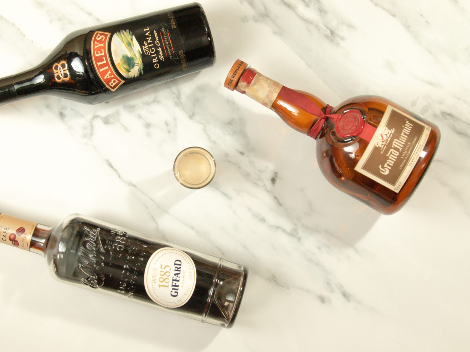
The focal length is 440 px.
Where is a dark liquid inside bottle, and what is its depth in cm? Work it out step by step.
Position in the image: (128, 270)
Edge pixels: (58, 244), (240, 298)
Apparent size = √((240 - 58)² + (298 - 244)²) = 190 px
Physical size ≈ 22.0 cm
Depth = focal length × physical size / apparent size = 440 × 22.0 / 190 = 50.9 cm
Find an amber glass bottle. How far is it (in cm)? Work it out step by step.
Position in the image: (352, 138)
Edge pixels: (230, 71), (421, 175)
Apparent size = √((421 - 230)² + (175 - 71)²) = 217 px
Physical size ≈ 23.5 cm
Depth = focal length × physical size / apparent size = 440 × 23.5 / 217 = 47.6 cm
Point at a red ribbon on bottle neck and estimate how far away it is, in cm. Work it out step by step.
Position in the image: (324, 116)
Edge pixels: (278, 94), (371, 137)
Apparent size = √((371 - 278)² + (137 - 94)²) = 102 px
Physical size ≈ 11.1 cm
Depth = focal length × physical size / apparent size = 440 × 11.1 / 102 = 47.9 cm
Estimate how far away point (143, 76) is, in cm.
50.3
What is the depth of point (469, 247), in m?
0.57
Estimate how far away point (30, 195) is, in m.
0.58
